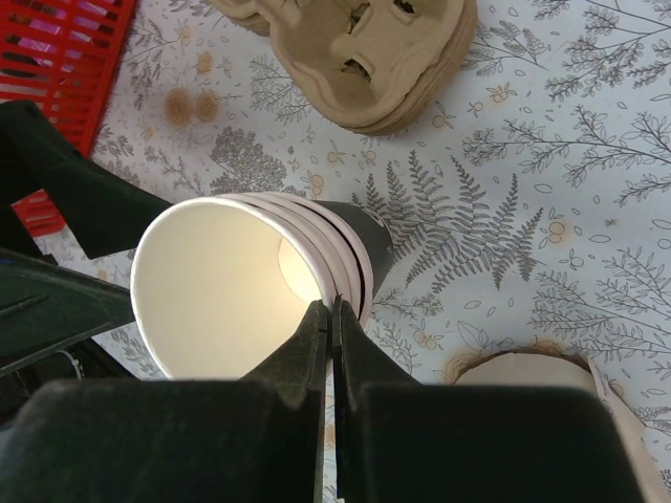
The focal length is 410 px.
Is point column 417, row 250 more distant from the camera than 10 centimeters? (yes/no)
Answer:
Yes
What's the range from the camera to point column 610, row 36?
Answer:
23.2 centimeters
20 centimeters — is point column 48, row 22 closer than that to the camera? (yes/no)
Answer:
No
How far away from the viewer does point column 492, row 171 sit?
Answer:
27.4 centimeters
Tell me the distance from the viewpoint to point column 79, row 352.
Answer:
56.5 centimeters
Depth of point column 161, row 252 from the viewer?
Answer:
16.8 centimeters
